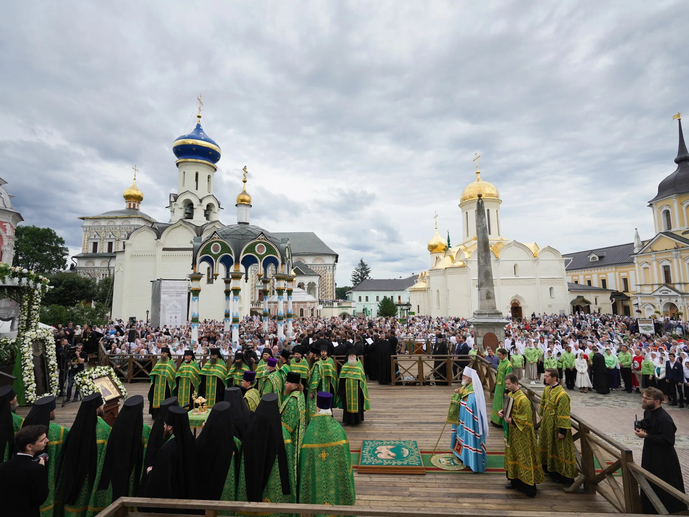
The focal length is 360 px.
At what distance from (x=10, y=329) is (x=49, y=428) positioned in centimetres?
1053

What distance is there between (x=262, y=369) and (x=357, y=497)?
118 inches

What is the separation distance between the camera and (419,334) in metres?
20.9

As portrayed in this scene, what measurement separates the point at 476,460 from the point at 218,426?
378cm

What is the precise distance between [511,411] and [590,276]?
57.5 meters

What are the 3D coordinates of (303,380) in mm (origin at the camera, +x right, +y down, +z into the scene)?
(-802, 2410, 7060)

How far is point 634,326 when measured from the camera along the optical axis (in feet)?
87.0

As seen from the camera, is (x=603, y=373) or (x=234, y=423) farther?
(x=603, y=373)

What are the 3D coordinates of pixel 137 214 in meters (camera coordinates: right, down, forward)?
(-29.94, -6.36, 51.90)

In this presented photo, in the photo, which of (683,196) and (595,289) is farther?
(595,289)

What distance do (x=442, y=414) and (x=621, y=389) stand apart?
916 centimetres

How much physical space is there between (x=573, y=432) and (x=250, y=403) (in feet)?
19.4

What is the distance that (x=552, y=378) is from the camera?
487cm

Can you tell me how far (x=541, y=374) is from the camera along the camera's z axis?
1424 cm

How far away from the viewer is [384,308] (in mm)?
53372

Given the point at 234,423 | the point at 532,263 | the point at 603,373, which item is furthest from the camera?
the point at 532,263

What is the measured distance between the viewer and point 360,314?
62.5 meters

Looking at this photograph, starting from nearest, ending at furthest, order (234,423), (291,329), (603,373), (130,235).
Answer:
(234,423), (603,373), (291,329), (130,235)

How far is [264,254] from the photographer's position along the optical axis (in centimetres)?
1671

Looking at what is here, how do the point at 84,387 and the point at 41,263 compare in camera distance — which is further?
the point at 41,263

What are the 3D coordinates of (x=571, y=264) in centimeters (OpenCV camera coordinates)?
(3569, 95, 5683)

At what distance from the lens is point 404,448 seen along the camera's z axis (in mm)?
5910

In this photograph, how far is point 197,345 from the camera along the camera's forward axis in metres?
12.5
